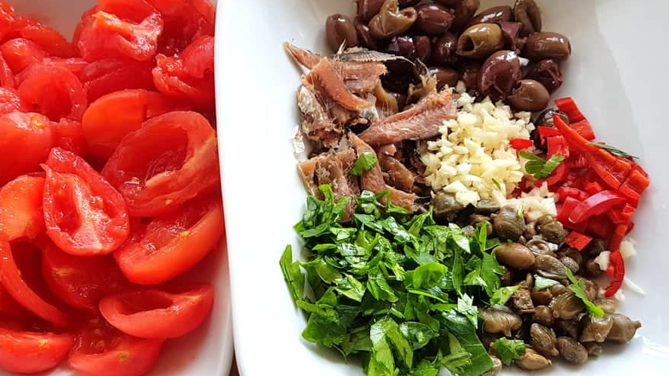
(1) Say the depth of the chopped tomato seen at column 14, row 228. Report lengths in cm.
Solution: 36.3
(2) The minced garlic pile seen at column 477, row 151 — how wide is it in reality in cm?
Solution: 4.5
(3) From end to end, how long is the chopped parsley seen at column 395, row 290 in cm?
Solution: 9.8
